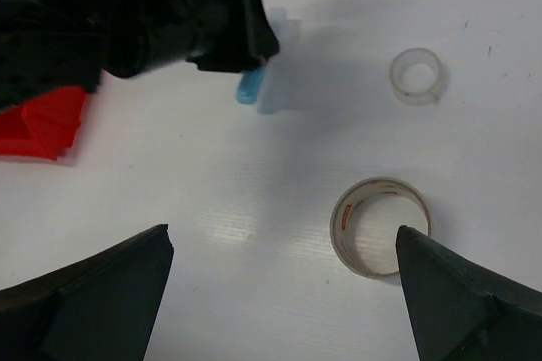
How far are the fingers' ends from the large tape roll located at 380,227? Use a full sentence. The distance from the fingertips to the large tape roll located at 380,227 is 23.1 cm.
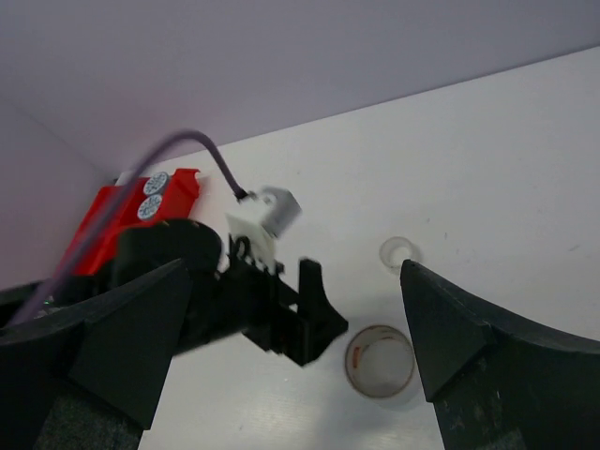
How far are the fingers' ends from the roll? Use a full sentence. The distance from the fingertips to the roll is 35.5 cm.
